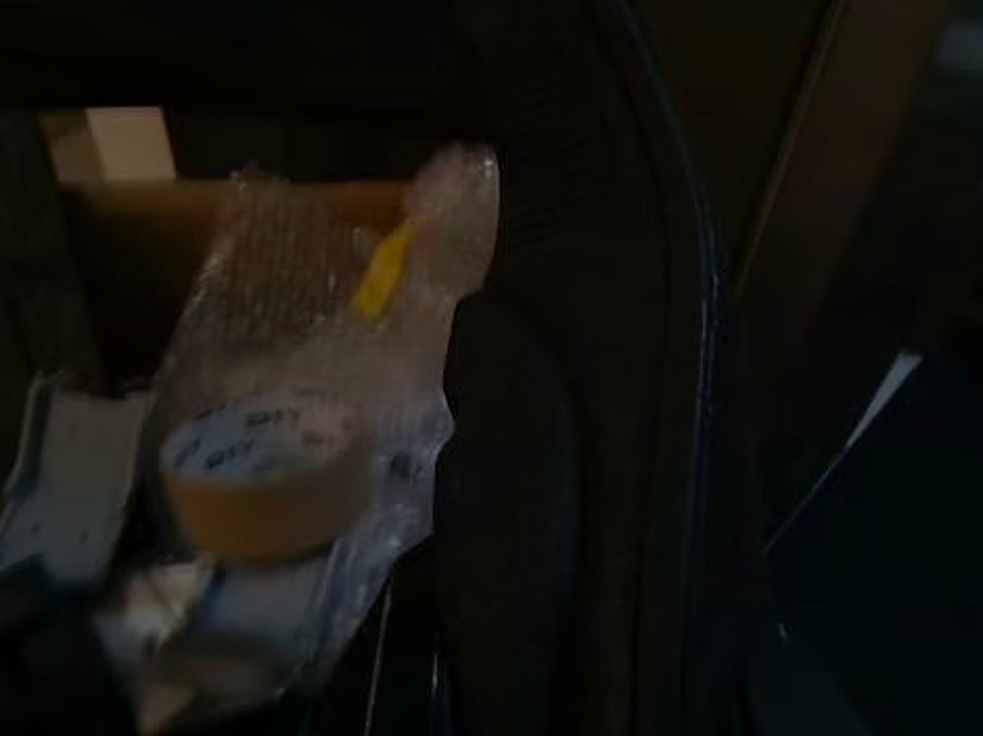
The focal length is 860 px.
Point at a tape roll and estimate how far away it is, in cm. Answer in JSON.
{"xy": [268, 469], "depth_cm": 28.4}
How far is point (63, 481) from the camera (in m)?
0.299
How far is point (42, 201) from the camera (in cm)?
37.1
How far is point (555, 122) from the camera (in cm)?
9.8
